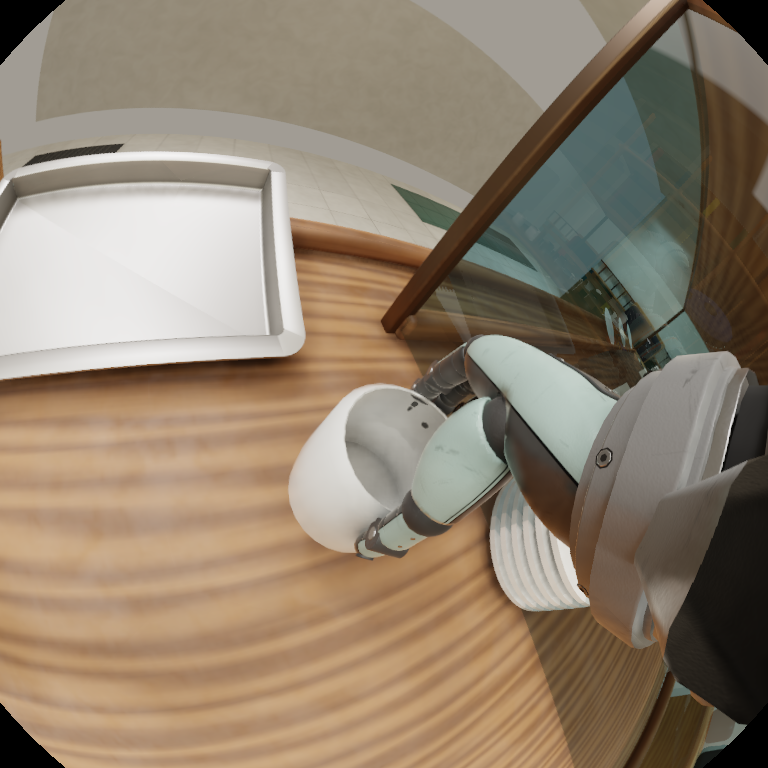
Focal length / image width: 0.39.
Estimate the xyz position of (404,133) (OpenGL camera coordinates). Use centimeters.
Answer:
(47.3, 577.4, -523.8)

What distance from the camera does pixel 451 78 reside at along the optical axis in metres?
4.04

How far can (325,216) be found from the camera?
254.3 cm

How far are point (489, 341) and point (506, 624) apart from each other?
40.1 cm

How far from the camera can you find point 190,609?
166 millimetres

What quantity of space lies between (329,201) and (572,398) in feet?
11.15

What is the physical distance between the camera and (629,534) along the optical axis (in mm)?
30

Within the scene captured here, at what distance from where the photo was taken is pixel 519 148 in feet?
0.78

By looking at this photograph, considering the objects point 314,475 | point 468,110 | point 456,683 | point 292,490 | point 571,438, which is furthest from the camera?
point 468,110

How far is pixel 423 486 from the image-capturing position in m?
0.10

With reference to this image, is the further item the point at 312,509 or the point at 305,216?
the point at 305,216

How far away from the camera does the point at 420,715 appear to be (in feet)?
0.59

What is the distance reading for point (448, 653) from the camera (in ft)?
0.79

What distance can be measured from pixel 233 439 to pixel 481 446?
26.3 centimetres

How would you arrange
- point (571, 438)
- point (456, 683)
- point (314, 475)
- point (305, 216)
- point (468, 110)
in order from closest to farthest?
point (571, 438) → point (314, 475) → point (456, 683) → point (305, 216) → point (468, 110)

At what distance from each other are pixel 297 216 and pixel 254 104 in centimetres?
434.7

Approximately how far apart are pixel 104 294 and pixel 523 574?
1.940ft

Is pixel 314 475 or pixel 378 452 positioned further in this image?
pixel 378 452

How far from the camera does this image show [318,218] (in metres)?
2.46

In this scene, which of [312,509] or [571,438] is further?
[312,509]

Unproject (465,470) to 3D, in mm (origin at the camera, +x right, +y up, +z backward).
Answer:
(25, -26, -86)

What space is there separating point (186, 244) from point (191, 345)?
0.18 m

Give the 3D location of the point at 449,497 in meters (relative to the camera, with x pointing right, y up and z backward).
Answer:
(0.021, -0.037, -0.091)
